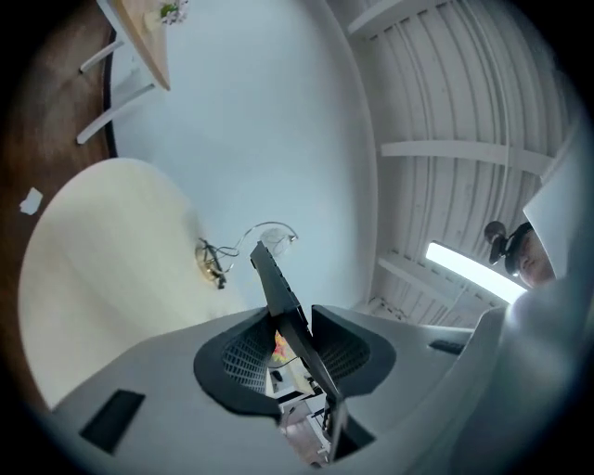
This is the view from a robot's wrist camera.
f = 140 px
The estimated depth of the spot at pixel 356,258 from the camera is 211.5cm.
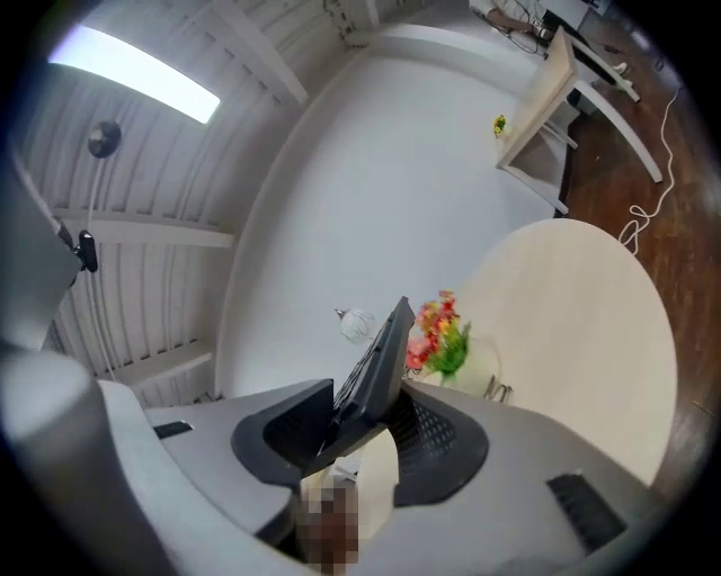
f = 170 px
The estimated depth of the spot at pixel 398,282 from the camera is 133.2cm.
